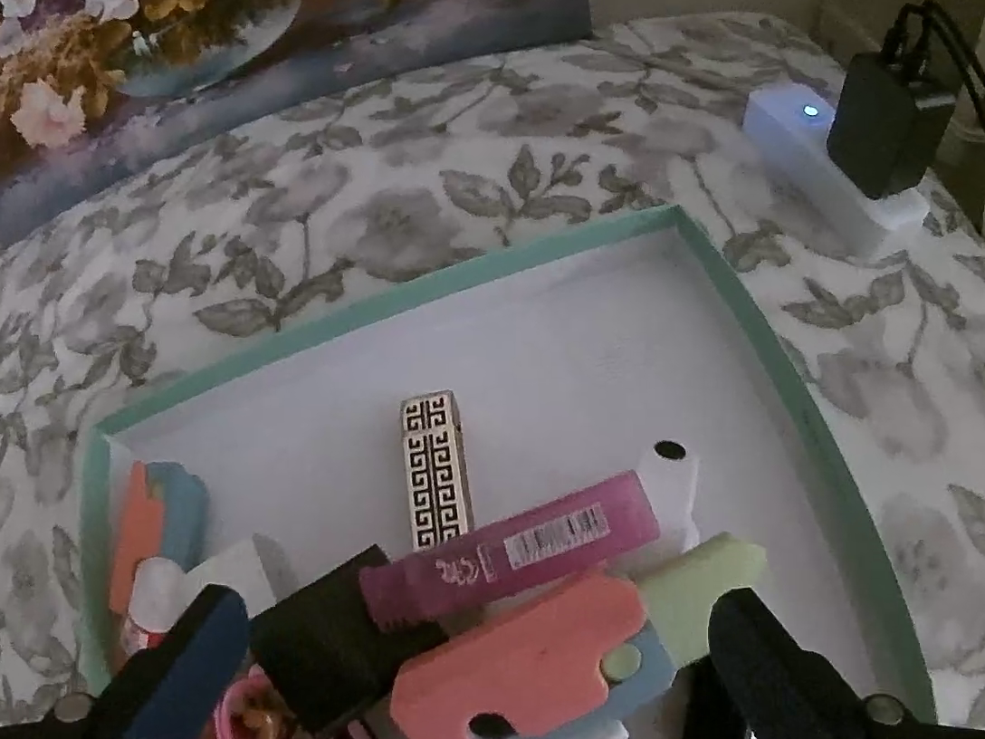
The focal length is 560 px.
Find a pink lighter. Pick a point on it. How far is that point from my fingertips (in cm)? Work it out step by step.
Where the fingertips would meet: at (477, 579), depth ≈ 12.9 cm
Pink lighter: at (551, 542), depth ≈ 13.6 cm
Forward = object depth - fingertip depth = 13.6 - 12.9 = 0.7 cm
Right of the fingertips ≈ 1.9 cm
Down from the fingertips ≈ -0.8 cm
Straight-line distance = √(forward² + right² + down²) = √(0.7² + 1.9² + (-0.8)²) = 2.2 cm
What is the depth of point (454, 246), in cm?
26.0
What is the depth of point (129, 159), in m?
0.37
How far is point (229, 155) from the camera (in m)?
0.35
